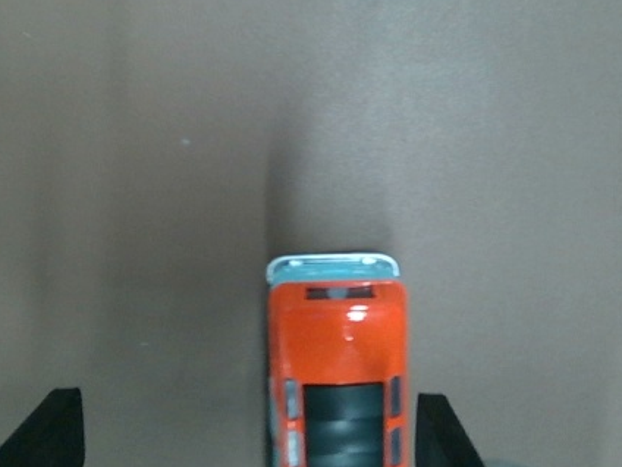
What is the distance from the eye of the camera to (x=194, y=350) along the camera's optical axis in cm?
24.3

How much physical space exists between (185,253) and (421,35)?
130 mm

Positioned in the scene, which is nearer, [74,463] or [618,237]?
[74,463]

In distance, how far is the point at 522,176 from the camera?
237 mm

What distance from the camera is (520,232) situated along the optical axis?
0.242 metres

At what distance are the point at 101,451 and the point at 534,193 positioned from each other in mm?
216

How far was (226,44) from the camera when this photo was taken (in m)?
0.220

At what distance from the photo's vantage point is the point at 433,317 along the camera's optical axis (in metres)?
0.247

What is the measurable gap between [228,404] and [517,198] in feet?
0.495

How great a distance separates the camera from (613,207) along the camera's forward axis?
24.2cm

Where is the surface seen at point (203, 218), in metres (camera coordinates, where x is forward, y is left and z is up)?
(0.233, 0.044, 0.007)

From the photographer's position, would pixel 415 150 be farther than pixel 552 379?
No

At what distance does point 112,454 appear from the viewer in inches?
9.85

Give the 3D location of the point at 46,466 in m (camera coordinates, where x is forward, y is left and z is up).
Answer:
(0.129, 0.060, -0.053)

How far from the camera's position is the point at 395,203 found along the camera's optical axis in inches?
9.31

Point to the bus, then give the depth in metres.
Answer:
[336,410], 0.193 metres

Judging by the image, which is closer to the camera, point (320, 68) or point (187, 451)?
point (320, 68)

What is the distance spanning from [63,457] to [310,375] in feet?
0.267
